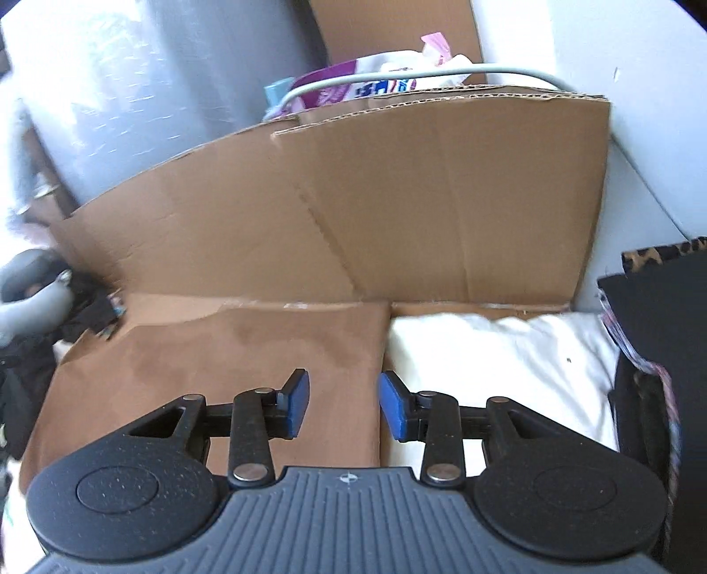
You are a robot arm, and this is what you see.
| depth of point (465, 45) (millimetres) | 369 |
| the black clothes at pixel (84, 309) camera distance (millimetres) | 478 |
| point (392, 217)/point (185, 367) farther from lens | point (185, 367) |
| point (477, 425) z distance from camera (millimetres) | 85 |
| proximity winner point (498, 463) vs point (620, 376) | point (498, 463) |
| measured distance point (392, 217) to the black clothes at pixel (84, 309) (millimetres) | 575 |
